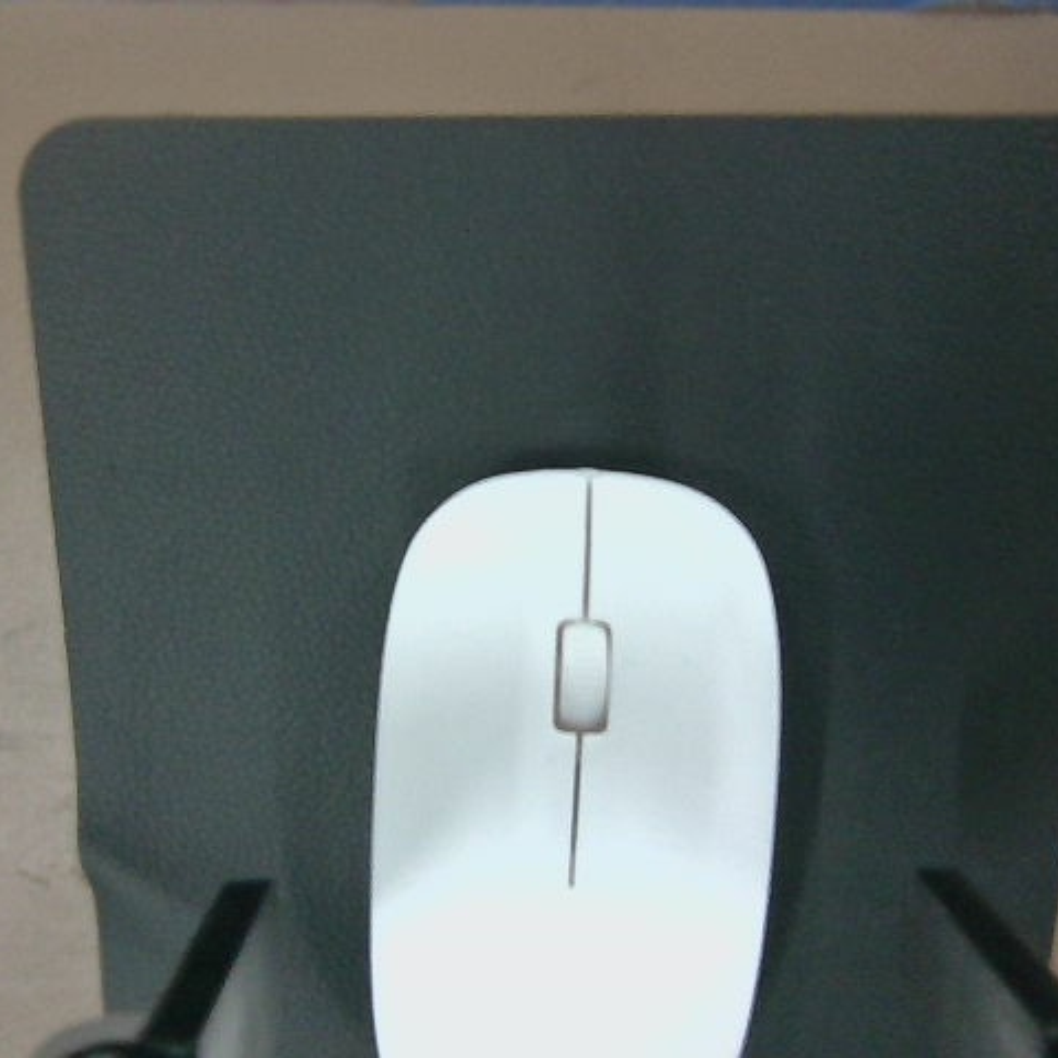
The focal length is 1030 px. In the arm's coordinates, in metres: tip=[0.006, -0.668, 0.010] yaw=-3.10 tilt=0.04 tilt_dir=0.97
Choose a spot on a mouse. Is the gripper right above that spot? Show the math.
Mouse: pixel (576, 772)
Spot straight below the gripper: (584, 898)
Offset right in the picture ≈ -0.001 m
Offset up in the picture ≈ 0.024 m
Picture right, in the arm's axes = (cos(yaw), sin(yaw)) = (cos(-3.10), sin(-3.10)) = (-0.999, -0.042)
Picture up, in the arm's axes = (-sin(yaw), cos(yaw)) = (0.042, -0.999)
Move = offset right × picture right + offset up × picture up = -0.001 × (-0.999, -0.042) + 0.024 × (0.042, -0.999) = (0.002, -0.024) m
Goal = tip + move = (0.006, -0.668) + (0.002, -0.024) = (0.008, -0.692) m
Distance to move = √(0.002² + (-0.024)²) = 0.024 m
Lined up (within 0.02 m)? 0.024 ≥ 0.02, so no
